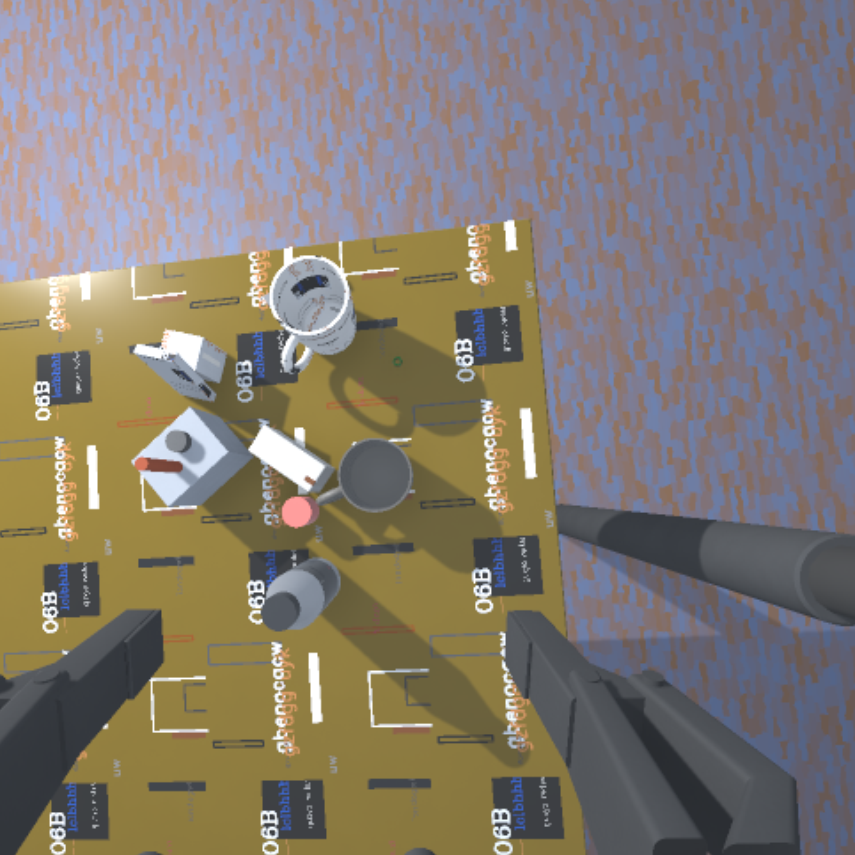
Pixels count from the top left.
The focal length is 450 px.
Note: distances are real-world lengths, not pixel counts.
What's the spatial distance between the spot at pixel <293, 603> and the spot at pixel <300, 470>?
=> 144 mm.
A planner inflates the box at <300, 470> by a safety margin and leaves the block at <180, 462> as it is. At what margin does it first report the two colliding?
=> 13 mm.
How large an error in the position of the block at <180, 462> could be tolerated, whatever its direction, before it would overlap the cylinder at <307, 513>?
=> 71 mm.
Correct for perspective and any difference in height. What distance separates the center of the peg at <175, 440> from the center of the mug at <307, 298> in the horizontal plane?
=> 194 mm.
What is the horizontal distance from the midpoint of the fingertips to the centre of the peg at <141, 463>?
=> 236 mm.
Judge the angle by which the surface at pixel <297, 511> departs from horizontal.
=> 0 deg.
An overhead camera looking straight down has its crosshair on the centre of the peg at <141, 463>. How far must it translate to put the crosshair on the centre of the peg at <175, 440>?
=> 26 mm.
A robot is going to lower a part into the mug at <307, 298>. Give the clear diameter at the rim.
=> 71 mm.
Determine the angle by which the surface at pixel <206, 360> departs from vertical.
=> 1 deg.
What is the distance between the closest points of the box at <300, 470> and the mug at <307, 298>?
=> 60 mm.
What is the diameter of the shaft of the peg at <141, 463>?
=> 12 mm.
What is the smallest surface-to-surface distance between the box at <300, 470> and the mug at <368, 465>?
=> 9 mm.
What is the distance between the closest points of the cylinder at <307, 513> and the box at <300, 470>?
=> 11 mm.
